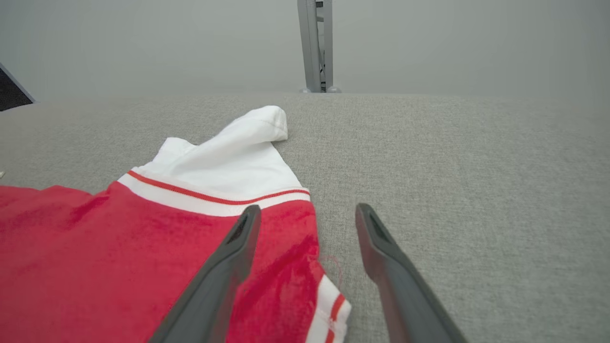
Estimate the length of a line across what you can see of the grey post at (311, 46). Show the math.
Actual size: about 6.8 cm
Edges: (301, 47), (332, 45)
Size in pixels = sqrt((332 - 301)^2 + (47 - 45)^2) = 31 px
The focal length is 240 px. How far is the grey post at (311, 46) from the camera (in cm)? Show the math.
Distance from the camera = focal length * actual size / size in pixels = 240 * 6.8 / 31 = 52.6 cm
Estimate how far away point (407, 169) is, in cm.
18.3
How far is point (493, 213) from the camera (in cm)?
15.1
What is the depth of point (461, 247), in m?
0.137
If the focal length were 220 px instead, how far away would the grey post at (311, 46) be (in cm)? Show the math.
Distance from the camera = focal length * actual size / size in pixels = 220 * 6.8 / 31 = 48.3 cm
